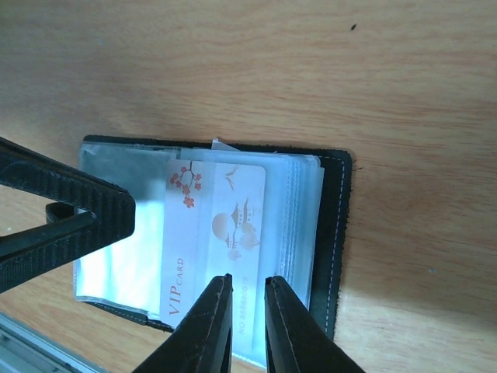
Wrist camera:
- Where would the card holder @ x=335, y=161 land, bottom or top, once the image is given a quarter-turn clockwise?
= bottom
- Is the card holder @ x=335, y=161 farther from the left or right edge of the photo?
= left
